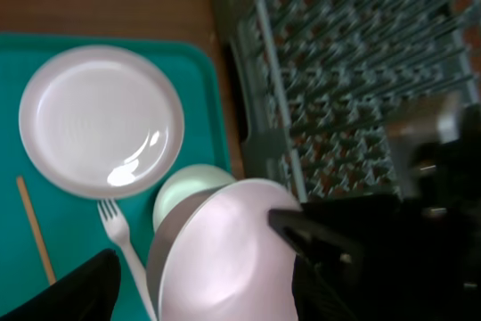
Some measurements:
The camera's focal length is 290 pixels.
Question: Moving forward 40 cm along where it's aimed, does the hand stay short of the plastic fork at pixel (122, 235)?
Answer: No

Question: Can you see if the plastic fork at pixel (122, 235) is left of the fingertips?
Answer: Yes

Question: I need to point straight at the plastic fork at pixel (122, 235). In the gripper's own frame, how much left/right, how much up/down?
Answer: Left 10.1 cm, down 15.8 cm

